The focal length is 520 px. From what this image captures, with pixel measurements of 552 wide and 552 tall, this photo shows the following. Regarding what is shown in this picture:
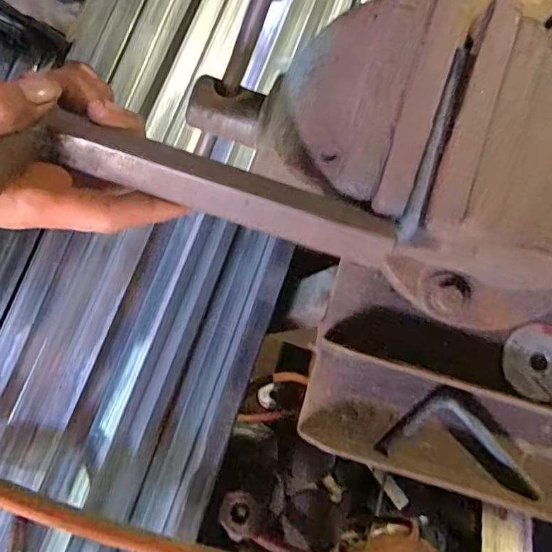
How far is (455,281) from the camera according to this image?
1.453ft

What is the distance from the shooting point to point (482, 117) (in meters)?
0.277

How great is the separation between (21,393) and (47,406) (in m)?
0.027

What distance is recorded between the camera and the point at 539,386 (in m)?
0.484

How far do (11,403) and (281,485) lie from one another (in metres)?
0.340

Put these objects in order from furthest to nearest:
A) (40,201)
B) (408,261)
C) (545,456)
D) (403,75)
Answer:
(545,456)
(408,261)
(403,75)
(40,201)

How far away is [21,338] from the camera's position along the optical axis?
1.546 ft

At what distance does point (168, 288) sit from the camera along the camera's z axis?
1.700 ft

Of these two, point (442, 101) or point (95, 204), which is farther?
point (442, 101)

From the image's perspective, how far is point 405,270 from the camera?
43.9cm

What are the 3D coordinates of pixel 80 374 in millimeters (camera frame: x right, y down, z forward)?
(-182, 91, 478)

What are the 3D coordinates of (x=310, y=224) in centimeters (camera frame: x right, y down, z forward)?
(1.6, -2.6, 25.5)

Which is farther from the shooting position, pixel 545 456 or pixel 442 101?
pixel 545 456

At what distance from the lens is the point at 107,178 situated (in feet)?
0.822

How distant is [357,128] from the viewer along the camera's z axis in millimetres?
276

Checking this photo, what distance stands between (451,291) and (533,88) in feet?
0.616

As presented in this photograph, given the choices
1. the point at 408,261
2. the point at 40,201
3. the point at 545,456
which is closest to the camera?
the point at 40,201

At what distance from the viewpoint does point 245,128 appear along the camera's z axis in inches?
14.26

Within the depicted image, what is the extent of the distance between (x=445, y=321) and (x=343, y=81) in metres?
0.243

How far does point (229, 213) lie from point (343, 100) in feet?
0.304

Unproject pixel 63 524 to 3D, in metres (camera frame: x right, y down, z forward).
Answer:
(-0.176, 0.202, 0.433)

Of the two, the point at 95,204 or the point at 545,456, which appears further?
the point at 545,456

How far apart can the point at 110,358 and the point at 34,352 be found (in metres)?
0.071
